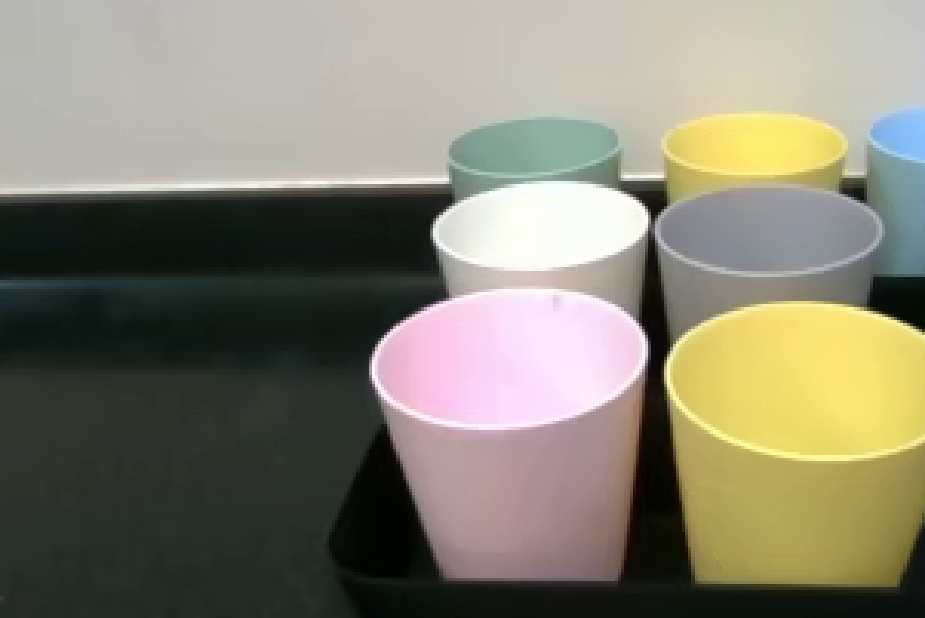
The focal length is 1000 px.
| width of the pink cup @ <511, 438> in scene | 68 millimetres |
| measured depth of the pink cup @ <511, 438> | 248 millimetres |
